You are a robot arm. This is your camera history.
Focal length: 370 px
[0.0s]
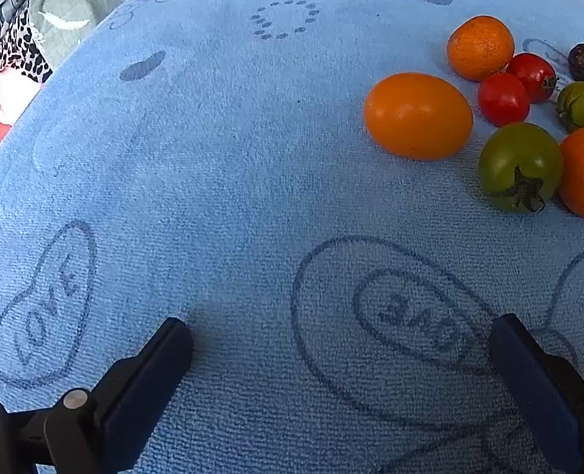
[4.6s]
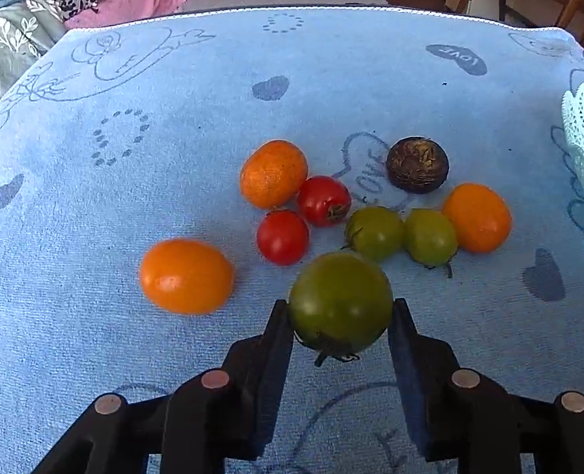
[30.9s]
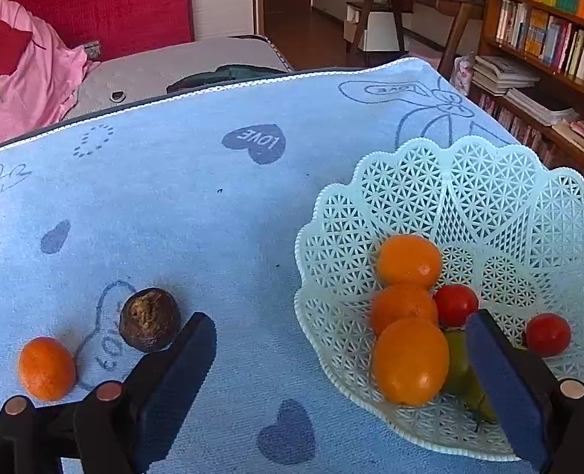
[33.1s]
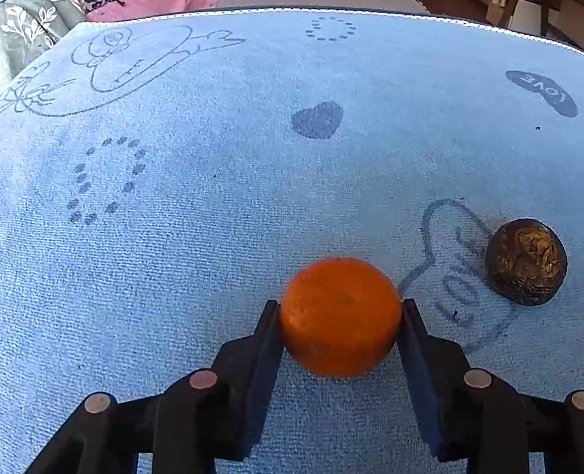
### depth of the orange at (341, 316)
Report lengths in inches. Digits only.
4.0

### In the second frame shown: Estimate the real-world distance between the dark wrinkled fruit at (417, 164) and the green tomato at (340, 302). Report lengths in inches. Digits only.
5.4

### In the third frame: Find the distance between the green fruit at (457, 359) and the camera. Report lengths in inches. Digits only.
6.4

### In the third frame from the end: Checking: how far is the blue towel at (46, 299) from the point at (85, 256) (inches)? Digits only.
1.4

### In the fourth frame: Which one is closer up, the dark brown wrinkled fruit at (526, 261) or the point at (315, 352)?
point at (315, 352)

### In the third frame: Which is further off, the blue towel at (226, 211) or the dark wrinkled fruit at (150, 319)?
blue towel

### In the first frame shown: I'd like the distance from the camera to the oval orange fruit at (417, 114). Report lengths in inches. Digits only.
4.8

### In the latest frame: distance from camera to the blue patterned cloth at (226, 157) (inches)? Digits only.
7.6

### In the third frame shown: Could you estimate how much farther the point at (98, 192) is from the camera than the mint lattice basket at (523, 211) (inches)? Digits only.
3.4

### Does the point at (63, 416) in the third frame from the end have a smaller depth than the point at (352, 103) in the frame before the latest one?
Yes

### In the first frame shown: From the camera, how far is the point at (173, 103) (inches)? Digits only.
7.4

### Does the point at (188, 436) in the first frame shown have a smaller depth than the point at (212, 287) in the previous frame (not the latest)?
Yes

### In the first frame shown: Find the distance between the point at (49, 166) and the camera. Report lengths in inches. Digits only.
7.1

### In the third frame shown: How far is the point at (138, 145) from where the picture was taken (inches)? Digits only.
14.6

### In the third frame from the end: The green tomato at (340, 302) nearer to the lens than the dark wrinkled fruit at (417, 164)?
Yes

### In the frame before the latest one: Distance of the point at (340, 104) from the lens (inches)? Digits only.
16.0

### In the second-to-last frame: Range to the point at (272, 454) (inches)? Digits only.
6.6

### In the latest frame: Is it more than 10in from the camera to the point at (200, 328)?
No

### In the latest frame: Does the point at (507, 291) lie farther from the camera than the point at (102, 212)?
No

